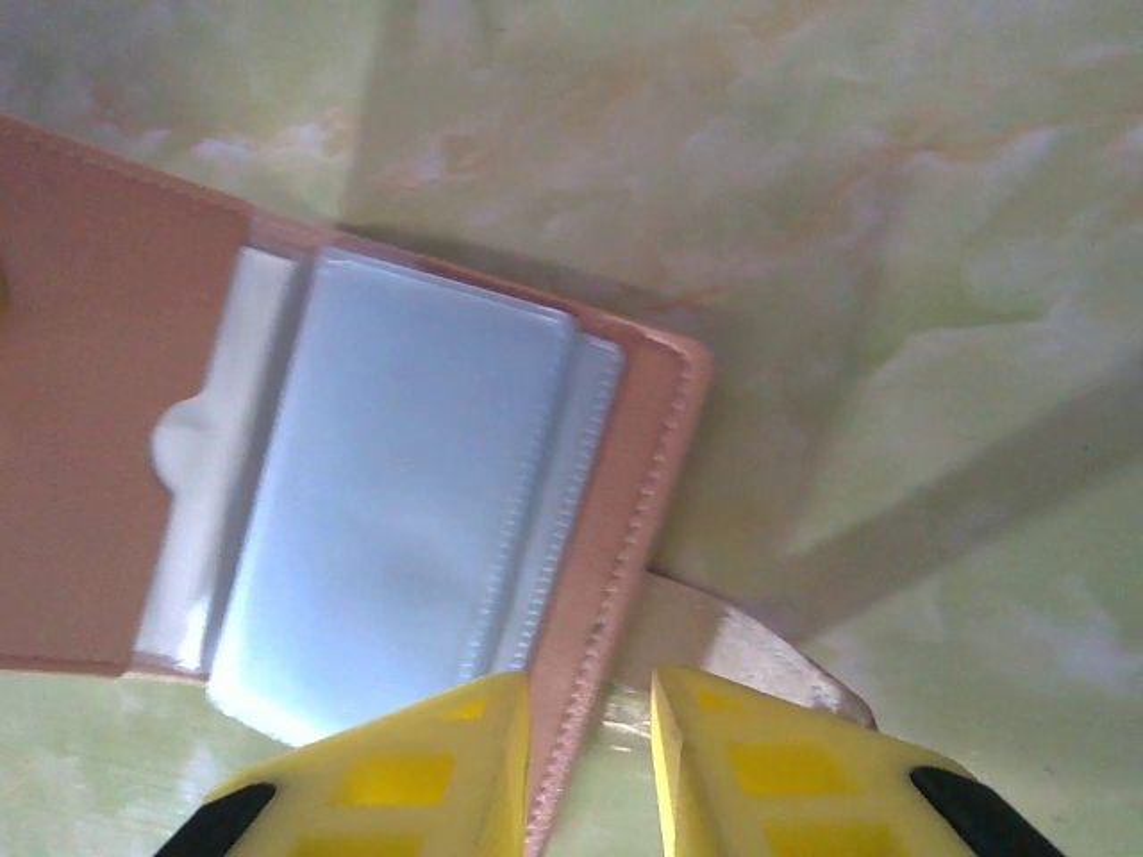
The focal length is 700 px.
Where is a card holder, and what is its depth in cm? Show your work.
Position in the image: (393, 482)
Opposite edges: (260, 481), (558, 563)
Apparent span = √((558 − 260)² + (563 − 481)²) = 309 px
Physical span ≈ 6.1 cm
Depth = focal length × physical span / apparent span = 700 × 6.1 / 309 = 13.8 cm
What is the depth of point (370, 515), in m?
0.131
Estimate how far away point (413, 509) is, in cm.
12.9
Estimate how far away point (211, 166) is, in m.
0.155
